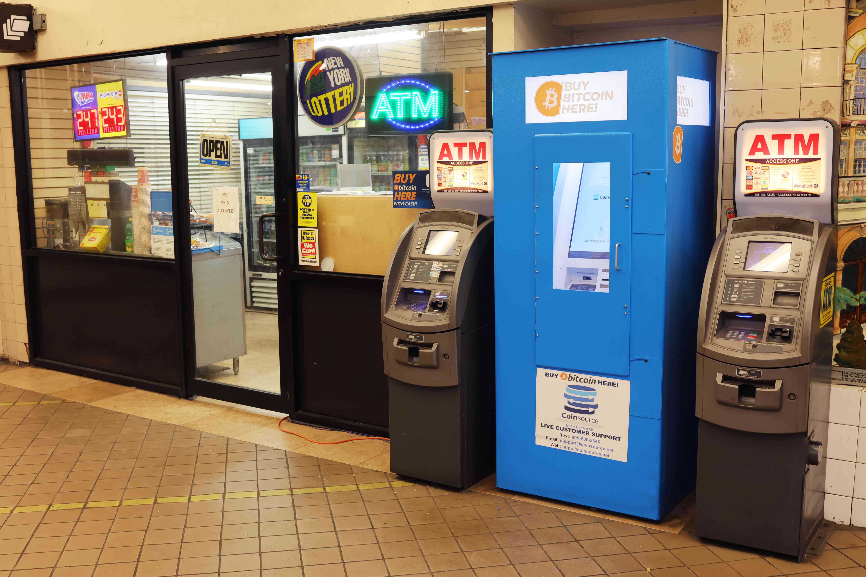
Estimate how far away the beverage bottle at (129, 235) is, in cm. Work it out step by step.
Opposite edges: (129, 219), (130, 252)
Physical span ≈ 26.4 cm
Span in pixels = √((130 - 129)² + (252 - 219)²) = 33 px
Focal length ≈ 760 px
Depth = focal length · physical span / span in pixels = 760 · 26.4 / 33 = 608.0 cm
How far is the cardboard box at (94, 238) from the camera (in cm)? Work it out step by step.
Opposite edges: (81, 242), (110, 242)
Physical span ≈ 23.9 cm
Span in pixels = 110 - 81 = 29 px
Depth = focal length · physical span / span in pixels = 760 · 23.9 / 29 = 626.3 cm
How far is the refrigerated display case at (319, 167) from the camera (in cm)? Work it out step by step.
Opposite edges: (319, 135), (319, 191)
Physical span ≈ 35.8 cm
Span in pixels = 191 - 135 = 56 px
Depth = focal length · physical span / span in pixels = 760 · 35.8 / 56 = 485.9 cm
